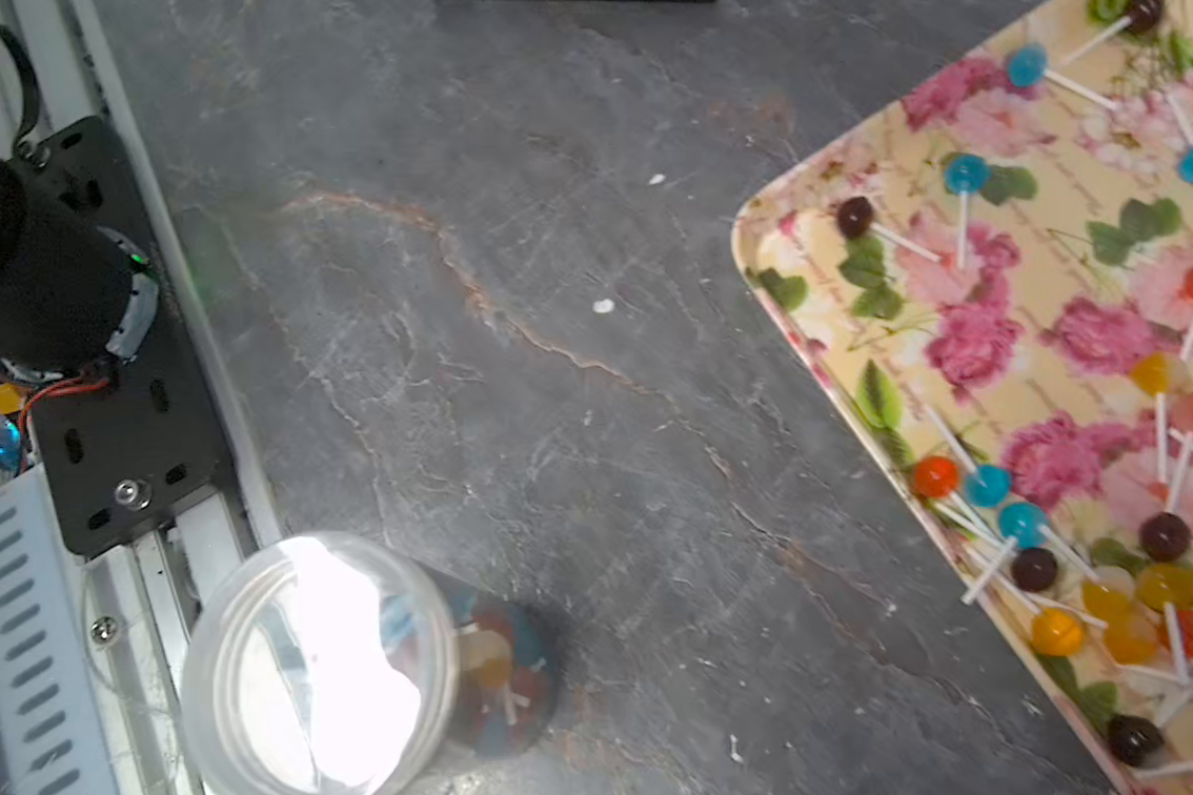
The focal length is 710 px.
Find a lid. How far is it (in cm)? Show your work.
Pixel: (318, 675)
Endpoints: (191, 645), (446, 718)
Size in pixels = sqrt((446 - 191)^2 + (718 - 645)^2) = 265 px
Actual size ≈ 5.8 cm
Distance from the camera = focal length * actual size / size in pixels = 710 * 5.8 / 265 = 15.5 cm
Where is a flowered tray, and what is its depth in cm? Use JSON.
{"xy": [1006, 343], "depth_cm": 26.1}
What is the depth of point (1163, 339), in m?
0.25
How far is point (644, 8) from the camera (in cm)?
33.0
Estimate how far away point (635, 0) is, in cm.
33.0
